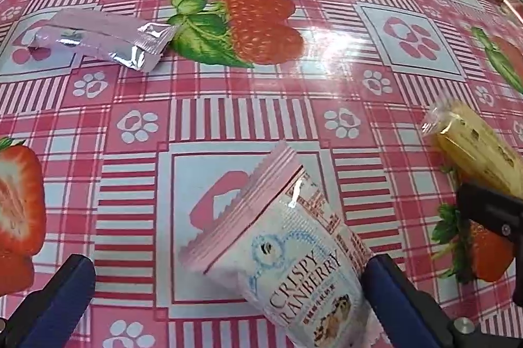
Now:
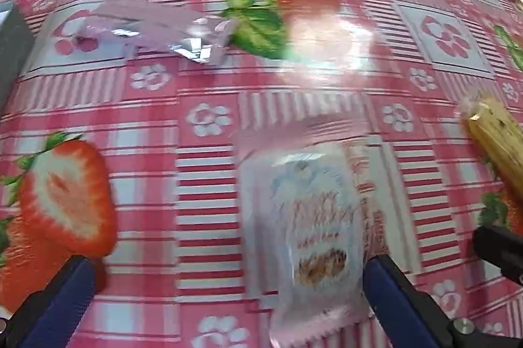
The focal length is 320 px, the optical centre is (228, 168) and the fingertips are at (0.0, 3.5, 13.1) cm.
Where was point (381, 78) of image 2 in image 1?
[328, 82]
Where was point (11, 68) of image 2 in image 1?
out of view
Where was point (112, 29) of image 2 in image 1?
[59, 39]
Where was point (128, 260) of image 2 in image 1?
[52, 261]
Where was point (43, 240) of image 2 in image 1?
out of view
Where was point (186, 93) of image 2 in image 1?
[120, 101]
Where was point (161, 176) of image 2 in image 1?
[88, 182]
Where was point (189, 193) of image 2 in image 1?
[110, 198]
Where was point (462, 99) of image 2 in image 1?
[426, 106]
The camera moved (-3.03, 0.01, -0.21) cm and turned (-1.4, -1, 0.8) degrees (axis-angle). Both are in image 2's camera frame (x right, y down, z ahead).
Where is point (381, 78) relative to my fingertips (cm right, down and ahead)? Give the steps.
Same point in image 1: (328, 82)
Lens distortion: too large to triangulate
Depth: about 15.8 cm
Right of the camera: about 8.5 cm
Down from the camera: about -5.0 cm
From the fingertips = (right, down, depth) - fingertips = (8.5, -5.0, 15.8) - (0.0, 3.5, 13.1) = (8.5, -8.5, 2.7) cm
Between the fingers? no
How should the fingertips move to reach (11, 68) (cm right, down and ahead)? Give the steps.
Same point in image 1: out of view, so can't triangulate
Depth: about 14.6 cm
Right of the camera: about -12.5 cm
Down from the camera: about -5.8 cm
From the fingertips = (right, down, depth) - fingertips = (-12.5, -5.8, 14.6) - (0.0, 3.5, 13.1) = (-12.5, -9.3, 1.5) cm
Between the fingers? no
